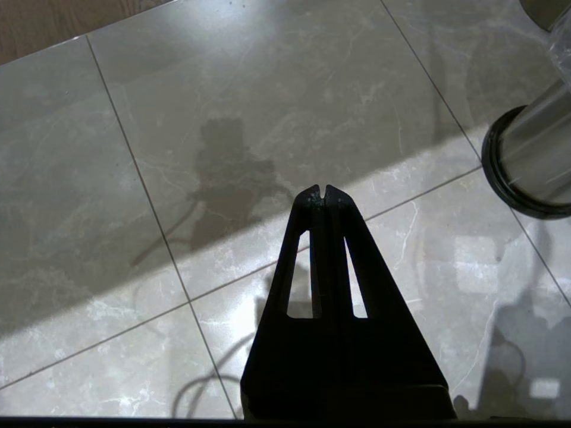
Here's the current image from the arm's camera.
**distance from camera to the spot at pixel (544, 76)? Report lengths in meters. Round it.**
0.81 m.

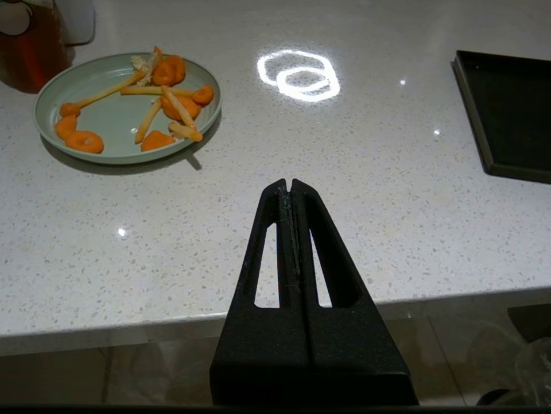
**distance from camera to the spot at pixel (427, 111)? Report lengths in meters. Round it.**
0.47 m.

